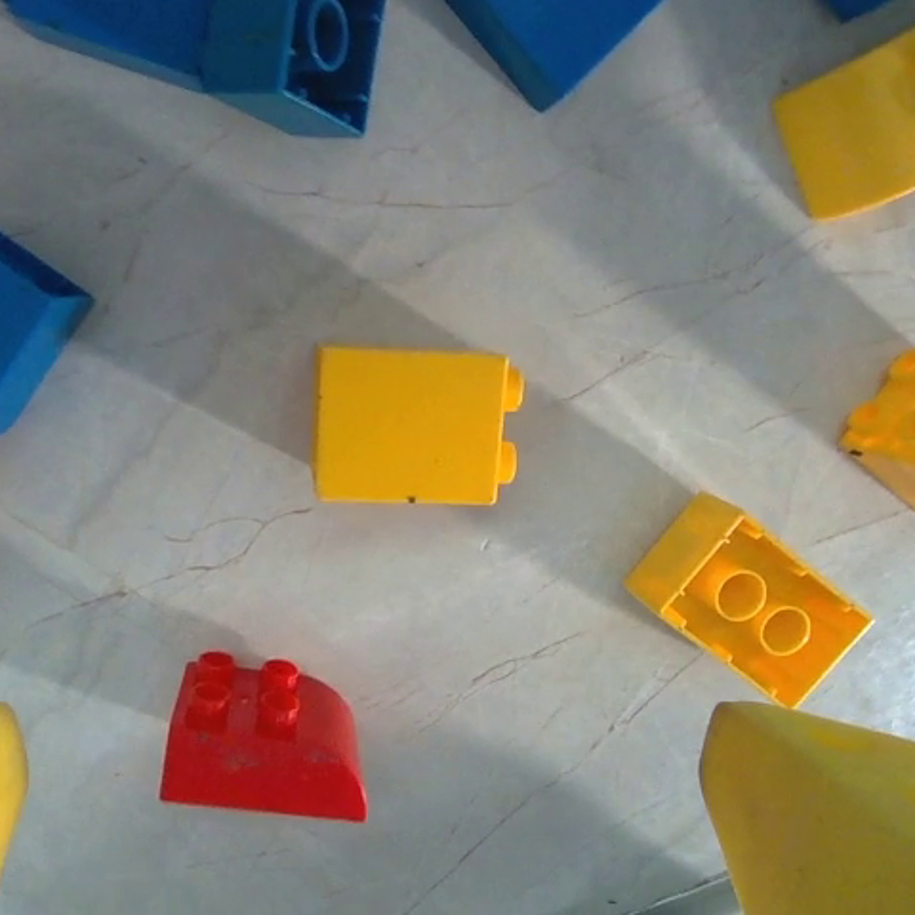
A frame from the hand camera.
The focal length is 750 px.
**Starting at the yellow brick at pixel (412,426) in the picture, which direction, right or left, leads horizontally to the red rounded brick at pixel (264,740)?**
left

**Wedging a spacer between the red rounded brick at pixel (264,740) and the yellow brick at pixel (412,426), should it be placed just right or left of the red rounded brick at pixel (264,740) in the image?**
right

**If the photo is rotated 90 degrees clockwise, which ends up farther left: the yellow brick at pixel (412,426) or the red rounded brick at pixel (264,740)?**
the red rounded brick

